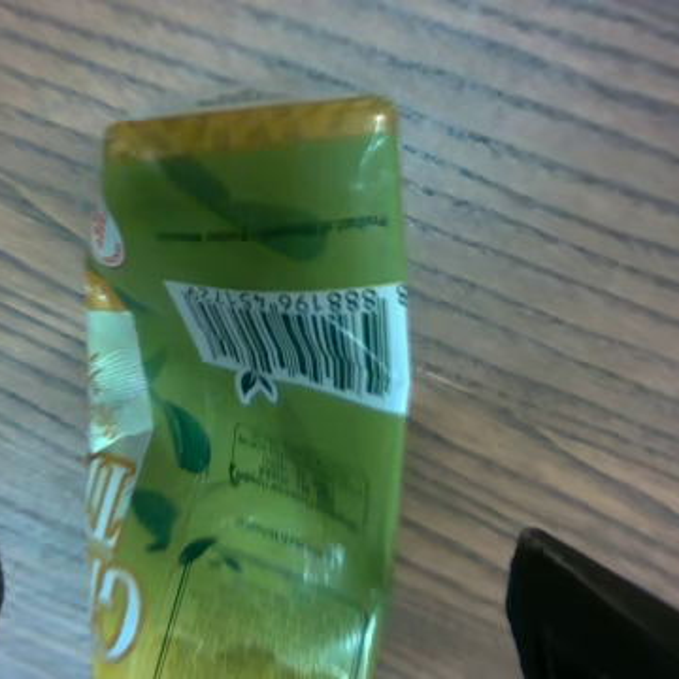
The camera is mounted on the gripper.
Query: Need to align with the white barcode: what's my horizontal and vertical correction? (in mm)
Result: right by 11 mm; up by 33 mm
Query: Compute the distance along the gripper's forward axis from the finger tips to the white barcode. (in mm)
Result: roughly 11 mm
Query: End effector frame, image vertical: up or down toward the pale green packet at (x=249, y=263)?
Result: up
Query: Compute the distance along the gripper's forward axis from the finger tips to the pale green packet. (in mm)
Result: roughly 15 mm
